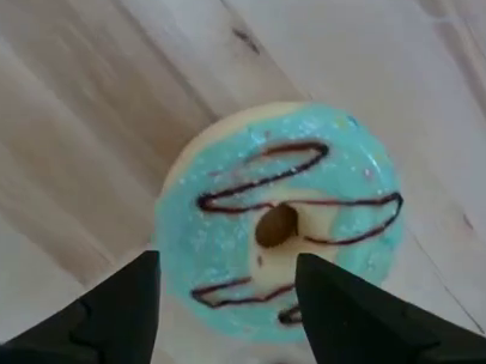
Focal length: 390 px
1. how much sideways and how much vertical for the gripper to target the donut at (281, 189)
Round it.
2 cm to the right and 2 cm up
